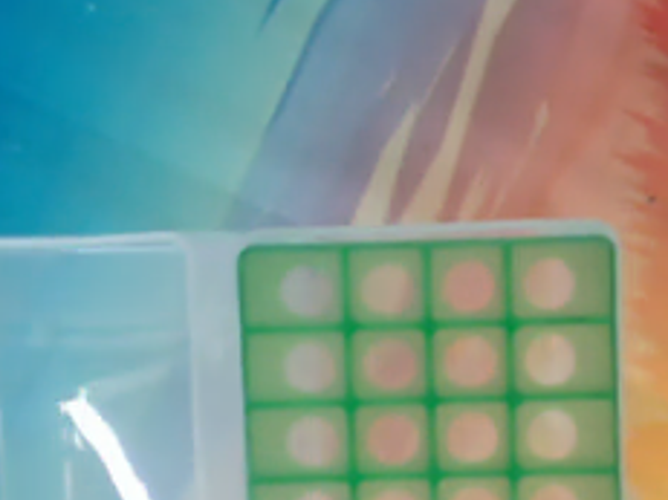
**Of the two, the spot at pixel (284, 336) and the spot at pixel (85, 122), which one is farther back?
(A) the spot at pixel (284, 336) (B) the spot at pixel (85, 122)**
B

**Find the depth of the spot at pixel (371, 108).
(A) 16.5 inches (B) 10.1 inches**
A

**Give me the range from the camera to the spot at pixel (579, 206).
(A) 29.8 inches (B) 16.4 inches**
B

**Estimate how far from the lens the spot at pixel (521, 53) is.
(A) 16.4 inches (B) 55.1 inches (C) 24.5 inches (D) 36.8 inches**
A

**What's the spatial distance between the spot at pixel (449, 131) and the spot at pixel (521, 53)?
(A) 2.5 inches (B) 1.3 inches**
B

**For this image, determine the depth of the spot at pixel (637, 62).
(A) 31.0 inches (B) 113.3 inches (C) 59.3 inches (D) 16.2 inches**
D

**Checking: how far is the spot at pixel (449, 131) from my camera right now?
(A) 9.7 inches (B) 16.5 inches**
B

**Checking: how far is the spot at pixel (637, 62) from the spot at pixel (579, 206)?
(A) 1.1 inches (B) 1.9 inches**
B

